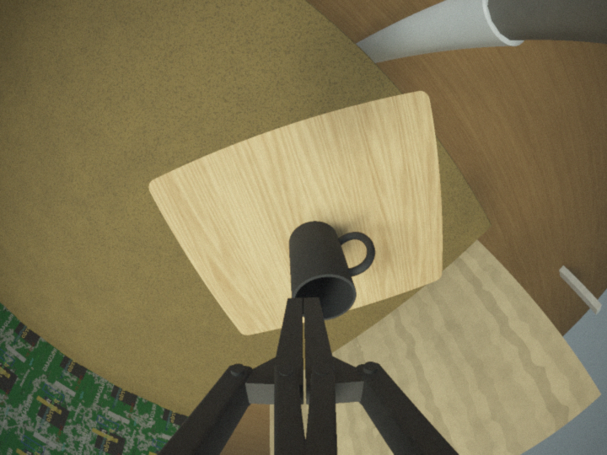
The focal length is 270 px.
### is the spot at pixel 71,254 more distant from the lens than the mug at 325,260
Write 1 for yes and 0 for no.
1

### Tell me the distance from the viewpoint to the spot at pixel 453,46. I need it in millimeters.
320 mm

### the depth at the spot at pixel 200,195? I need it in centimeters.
31.5 cm

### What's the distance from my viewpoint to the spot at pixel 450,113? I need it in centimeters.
93.2 cm

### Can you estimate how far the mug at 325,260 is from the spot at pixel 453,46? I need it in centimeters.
40.2 cm

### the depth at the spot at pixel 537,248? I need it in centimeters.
137.1 cm

